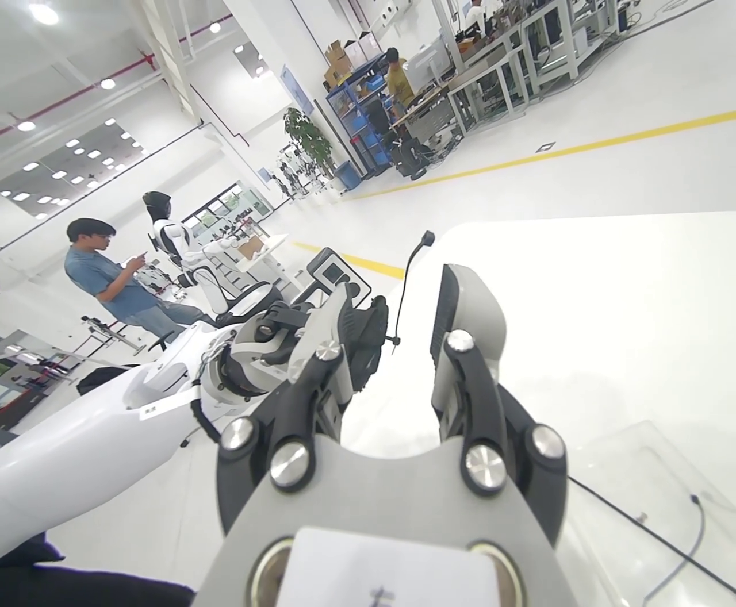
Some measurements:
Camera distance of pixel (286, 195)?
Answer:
6287 millimeters.
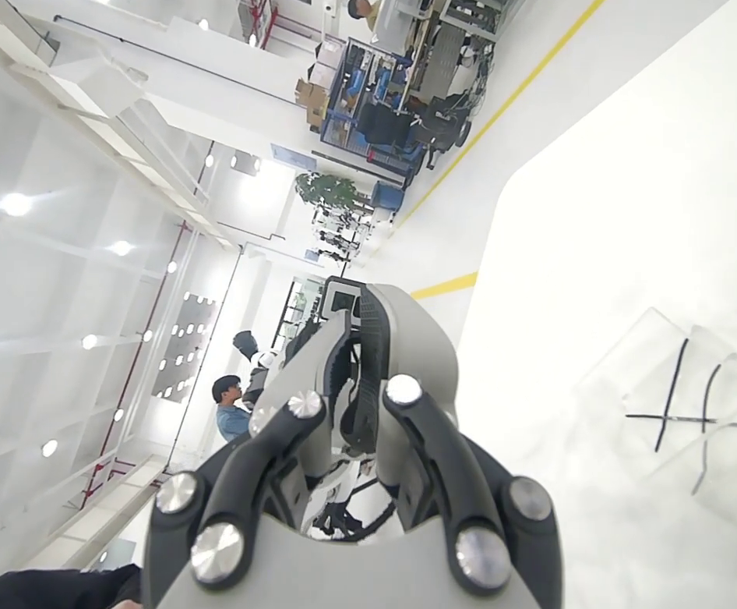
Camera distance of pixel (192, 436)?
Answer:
6870 millimeters.
